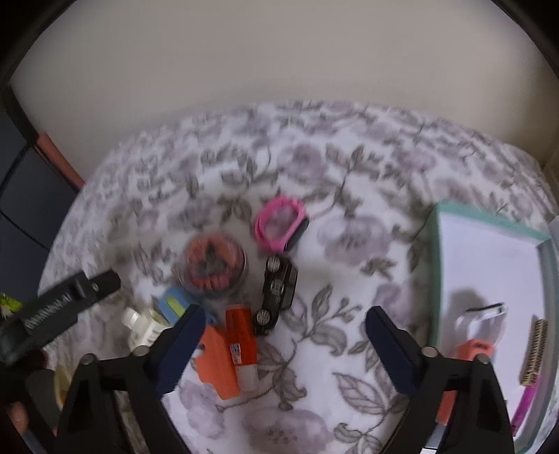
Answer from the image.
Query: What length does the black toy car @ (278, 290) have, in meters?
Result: Maybe 0.066 m.
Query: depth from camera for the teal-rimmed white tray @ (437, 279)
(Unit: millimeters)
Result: Around 151 mm.
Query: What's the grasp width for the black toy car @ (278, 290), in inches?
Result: Looks like 1.0 in.
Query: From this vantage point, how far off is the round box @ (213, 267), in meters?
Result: I'd say 0.195 m.
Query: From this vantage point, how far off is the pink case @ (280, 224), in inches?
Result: Its depth is about 9.2 in.
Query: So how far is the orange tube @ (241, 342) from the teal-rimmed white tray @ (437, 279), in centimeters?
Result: I'd say 17.7 cm.
